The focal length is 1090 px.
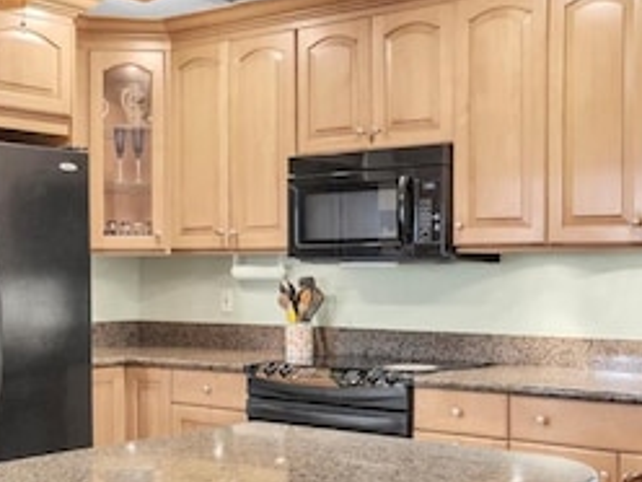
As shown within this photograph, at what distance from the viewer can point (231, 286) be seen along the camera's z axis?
510cm

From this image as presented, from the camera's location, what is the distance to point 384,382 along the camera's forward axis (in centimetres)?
377

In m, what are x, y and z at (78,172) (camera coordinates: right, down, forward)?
(-0.96, -0.27, 4.34)

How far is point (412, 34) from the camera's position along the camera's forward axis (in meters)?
4.12

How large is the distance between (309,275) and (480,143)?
1204 millimetres

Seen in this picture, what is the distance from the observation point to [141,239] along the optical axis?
4.80 m

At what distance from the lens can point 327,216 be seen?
14.2 feet

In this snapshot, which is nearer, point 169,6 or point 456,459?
point 456,459

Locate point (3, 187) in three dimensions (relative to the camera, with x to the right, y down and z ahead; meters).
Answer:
(-1.17, -0.19, 4.05)

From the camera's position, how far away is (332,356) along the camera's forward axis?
468 centimetres

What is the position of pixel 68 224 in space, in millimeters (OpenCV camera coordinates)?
(-987, -63, 4280)

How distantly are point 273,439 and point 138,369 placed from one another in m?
2.48

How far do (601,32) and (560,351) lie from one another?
1.17 meters

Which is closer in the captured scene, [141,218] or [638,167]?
[638,167]

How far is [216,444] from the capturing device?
2179mm

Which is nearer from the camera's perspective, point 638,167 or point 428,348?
point 638,167

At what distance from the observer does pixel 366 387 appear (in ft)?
12.5

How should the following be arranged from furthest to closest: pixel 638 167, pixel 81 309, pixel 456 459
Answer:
pixel 81 309 → pixel 638 167 → pixel 456 459

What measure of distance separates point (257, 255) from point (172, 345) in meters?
0.70

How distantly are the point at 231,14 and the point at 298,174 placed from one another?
0.77m

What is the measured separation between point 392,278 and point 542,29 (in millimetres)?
1274

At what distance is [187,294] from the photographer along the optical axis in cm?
526

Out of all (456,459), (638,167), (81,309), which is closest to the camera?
(456,459)
